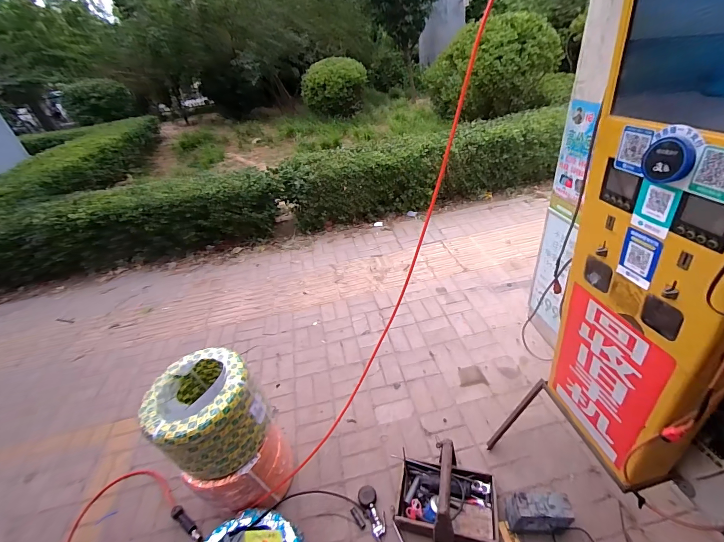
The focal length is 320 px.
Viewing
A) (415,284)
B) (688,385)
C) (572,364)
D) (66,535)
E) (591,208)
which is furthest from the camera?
(415,284)

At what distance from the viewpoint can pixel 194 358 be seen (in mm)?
1175

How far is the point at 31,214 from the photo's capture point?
6.638 feet

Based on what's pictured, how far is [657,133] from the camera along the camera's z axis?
58.7 cm

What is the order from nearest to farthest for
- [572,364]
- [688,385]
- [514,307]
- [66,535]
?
1. [688,385]
2. [572,364]
3. [66,535]
4. [514,307]

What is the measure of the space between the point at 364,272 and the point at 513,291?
1076mm

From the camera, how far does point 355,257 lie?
107.87 inches

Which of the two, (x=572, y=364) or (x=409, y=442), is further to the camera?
(x=409, y=442)

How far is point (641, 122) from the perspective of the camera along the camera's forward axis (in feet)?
2.02

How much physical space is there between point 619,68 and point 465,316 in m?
1.60

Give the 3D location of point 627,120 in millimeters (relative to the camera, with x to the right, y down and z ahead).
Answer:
(527, -299, 644)

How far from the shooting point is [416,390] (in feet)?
5.45

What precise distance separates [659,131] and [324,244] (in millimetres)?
2471

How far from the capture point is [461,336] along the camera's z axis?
6.356 ft

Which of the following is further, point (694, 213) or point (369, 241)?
point (369, 241)

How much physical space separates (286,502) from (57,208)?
2.37 metres

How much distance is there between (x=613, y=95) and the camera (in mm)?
657

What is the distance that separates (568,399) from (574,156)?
82.4 centimetres

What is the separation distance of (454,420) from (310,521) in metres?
0.73

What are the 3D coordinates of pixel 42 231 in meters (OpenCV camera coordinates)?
(-1.970, -0.245, 1.993)

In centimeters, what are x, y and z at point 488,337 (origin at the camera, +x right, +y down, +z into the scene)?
(74.5, 39.3, 190.5)

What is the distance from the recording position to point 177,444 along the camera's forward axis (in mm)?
936

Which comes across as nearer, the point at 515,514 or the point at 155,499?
the point at 515,514
